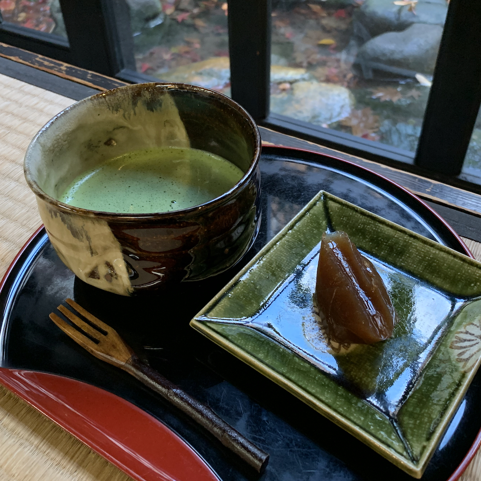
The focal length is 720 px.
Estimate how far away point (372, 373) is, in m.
0.333
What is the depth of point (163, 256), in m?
0.338
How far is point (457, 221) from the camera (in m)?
0.480
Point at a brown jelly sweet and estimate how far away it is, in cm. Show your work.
Pixel: (351, 293)
Opposite edges: (328, 234), (371, 343)
Apparent size = sqrt((371 - 328)**2 + (343 - 234)**2) = 117 px
Real size ~ 5.7 cm
Depth = focal length * real size / apparent size = 720 * 5.7 / 117 = 35.1 cm
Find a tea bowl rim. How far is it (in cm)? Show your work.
Pixel: (152, 214)
Opposite edges: (25, 178), (260, 137)
Apparent size = sqrt((260 - 25)**2 + (178 - 137)**2) = 239 px
Real size ~ 11.2 cm
Depth = focal length * real size / apparent size = 720 * 11.2 / 239 = 33.7 cm
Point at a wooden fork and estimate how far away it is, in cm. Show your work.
Pixel: (153, 379)
Opposite edges: (59, 308), (265, 464)
Apparent size = sqrt((265 - 59)**2 + (464 - 308)**2) = 258 px
Real size ~ 12.1 cm
Depth = focal length * real size / apparent size = 720 * 12.1 / 258 = 33.8 cm
